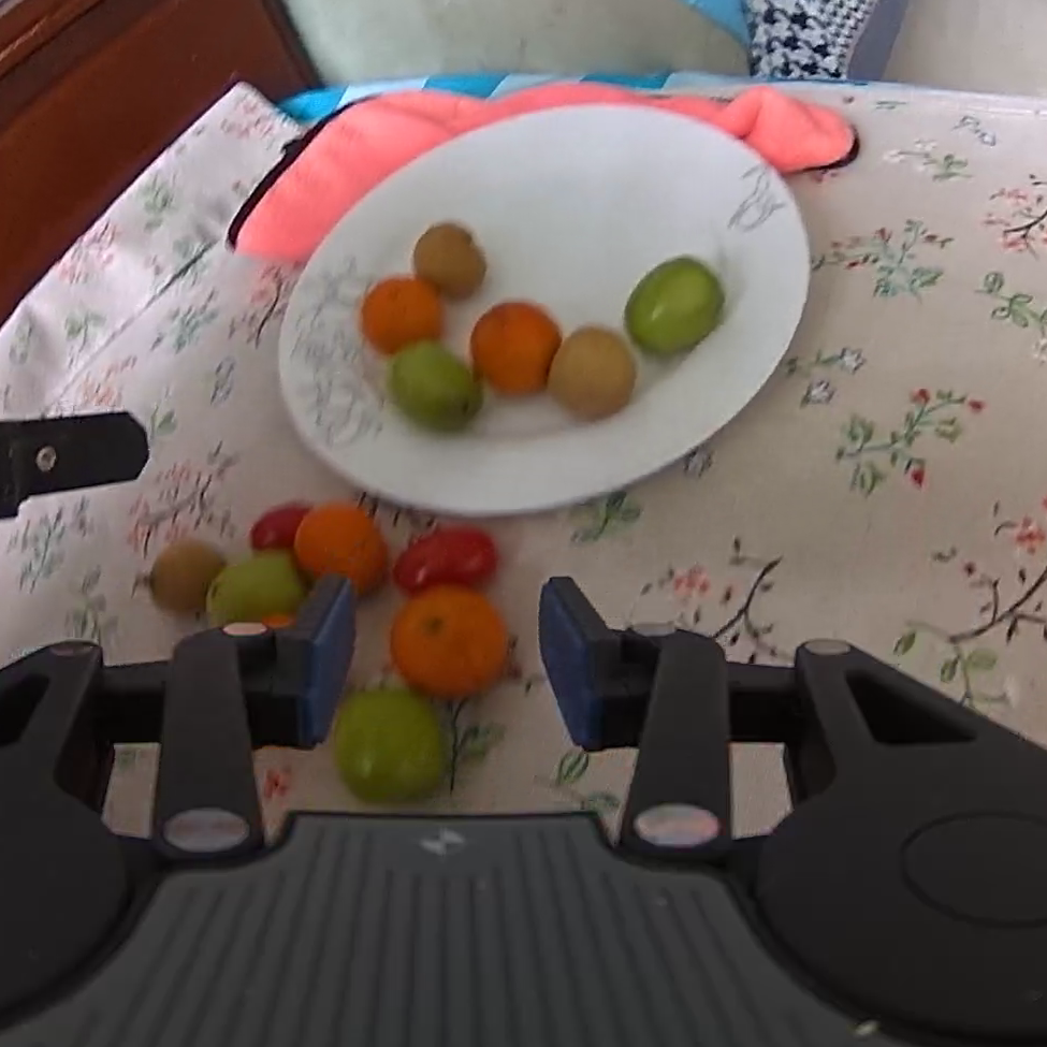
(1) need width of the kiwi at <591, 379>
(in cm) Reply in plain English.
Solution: A grasp on the kiwi at <591, 379> requires a jaw opening of about 2.6 cm.
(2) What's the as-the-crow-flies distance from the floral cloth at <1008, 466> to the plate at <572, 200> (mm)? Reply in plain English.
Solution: The floral cloth at <1008, 466> and the plate at <572, 200> sit about 201 mm from each other.
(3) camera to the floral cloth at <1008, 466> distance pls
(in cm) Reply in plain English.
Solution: The floral cloth at <1008, 466> appears at a camera distance of 19.4 cm.
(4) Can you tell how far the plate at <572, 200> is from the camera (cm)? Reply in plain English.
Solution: Along the camera's viewing axis, the plate at <572, 200> is 32.3 cm out.
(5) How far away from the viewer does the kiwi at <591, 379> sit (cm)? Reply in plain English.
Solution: From where the picture was taken, the kiwi at <591, 379> is about 24.2 cm away.
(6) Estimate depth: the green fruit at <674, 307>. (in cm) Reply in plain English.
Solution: The range from the camera to the green fruit at <674, 307> is 24.3 cm.
